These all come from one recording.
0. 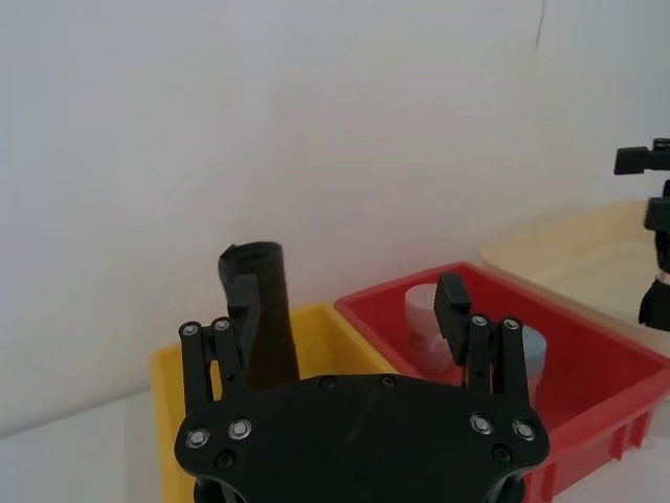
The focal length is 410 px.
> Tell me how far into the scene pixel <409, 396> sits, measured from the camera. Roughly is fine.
11 cm.
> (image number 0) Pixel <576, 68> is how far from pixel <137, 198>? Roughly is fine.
56 cm.
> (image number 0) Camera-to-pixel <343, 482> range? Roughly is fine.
9 cm.
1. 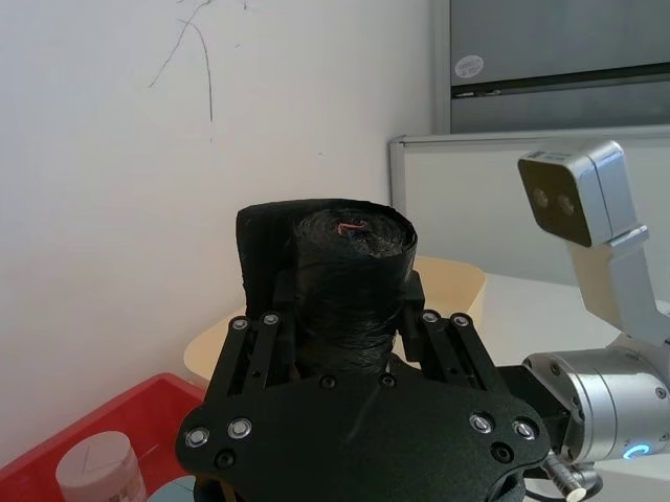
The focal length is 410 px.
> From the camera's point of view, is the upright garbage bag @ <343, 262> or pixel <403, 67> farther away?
Pixel <403, 67>.
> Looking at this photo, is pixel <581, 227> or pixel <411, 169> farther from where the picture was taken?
Pixel <411, 169>.
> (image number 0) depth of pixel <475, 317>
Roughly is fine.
15 cm.
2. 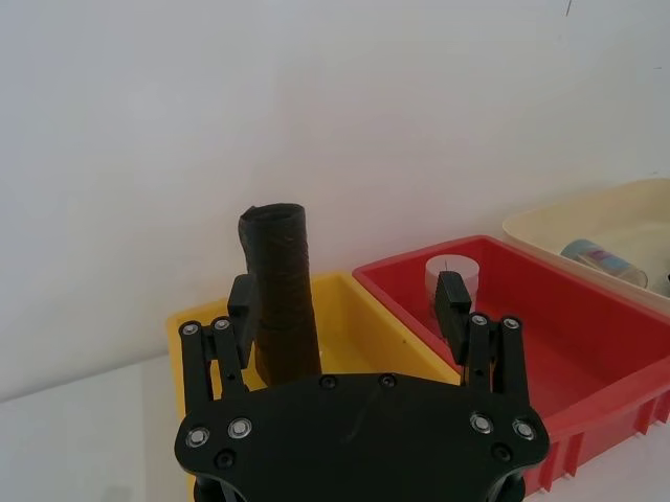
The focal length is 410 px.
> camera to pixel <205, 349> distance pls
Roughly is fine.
14 cm.
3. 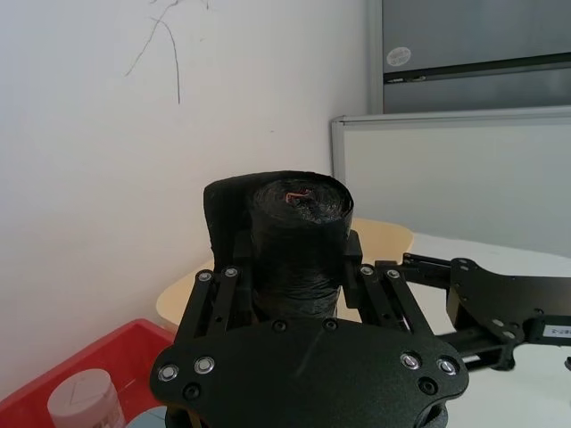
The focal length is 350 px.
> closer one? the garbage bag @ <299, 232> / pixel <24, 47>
The garbage bag @ <299, 232>.
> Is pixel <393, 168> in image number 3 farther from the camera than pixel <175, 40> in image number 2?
Yes.
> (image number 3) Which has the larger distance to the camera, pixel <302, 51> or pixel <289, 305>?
Pixel <302, 51>.
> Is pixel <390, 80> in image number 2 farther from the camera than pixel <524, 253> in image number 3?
No.
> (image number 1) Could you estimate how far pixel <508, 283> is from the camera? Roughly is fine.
73 cm.
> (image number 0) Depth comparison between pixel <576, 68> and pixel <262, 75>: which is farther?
Pixel <576, 68>.
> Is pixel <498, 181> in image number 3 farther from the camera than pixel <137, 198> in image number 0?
Yes.
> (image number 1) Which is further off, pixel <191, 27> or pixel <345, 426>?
Pixel <191, 27>.
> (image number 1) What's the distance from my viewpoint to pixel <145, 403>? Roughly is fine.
39 cm.
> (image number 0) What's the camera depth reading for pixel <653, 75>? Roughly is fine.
61 cm.
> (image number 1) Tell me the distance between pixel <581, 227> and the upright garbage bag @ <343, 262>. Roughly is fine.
11 cm.
